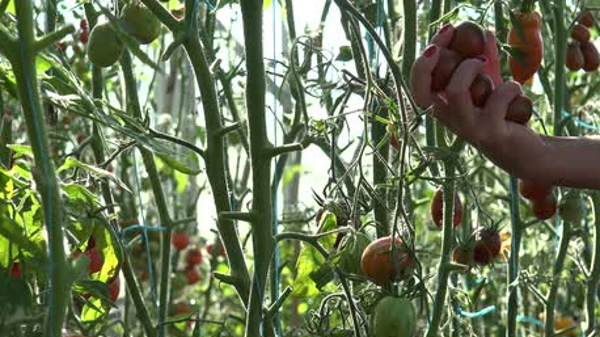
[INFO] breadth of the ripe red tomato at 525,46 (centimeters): 3.7
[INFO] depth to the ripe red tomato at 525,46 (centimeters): 189.1
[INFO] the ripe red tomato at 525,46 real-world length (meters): 0.076
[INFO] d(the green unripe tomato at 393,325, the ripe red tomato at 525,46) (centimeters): 38.0
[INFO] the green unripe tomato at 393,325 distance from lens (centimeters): 169.3
